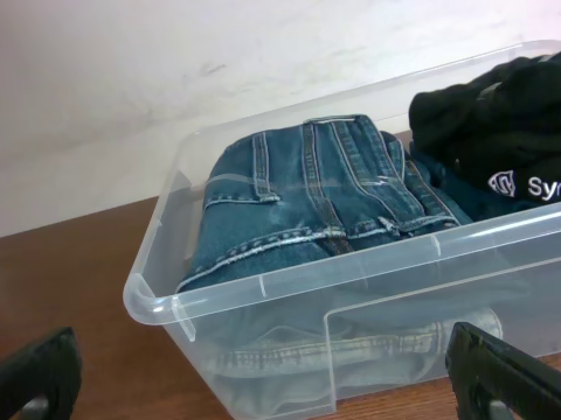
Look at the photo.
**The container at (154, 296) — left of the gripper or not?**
yes

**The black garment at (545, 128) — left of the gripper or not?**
no

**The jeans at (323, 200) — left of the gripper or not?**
no

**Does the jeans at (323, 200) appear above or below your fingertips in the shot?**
above

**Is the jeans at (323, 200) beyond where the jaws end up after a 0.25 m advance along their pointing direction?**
no

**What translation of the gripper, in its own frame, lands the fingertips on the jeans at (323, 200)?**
1.5 in right / 1.5 in down / 6.7 in forward

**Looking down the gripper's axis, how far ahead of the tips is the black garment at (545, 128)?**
6.8 in

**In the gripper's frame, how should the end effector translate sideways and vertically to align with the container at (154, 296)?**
2.4 in left / 2.3 in down

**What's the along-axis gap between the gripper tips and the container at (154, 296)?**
3.6 in

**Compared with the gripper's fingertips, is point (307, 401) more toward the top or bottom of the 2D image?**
bottom

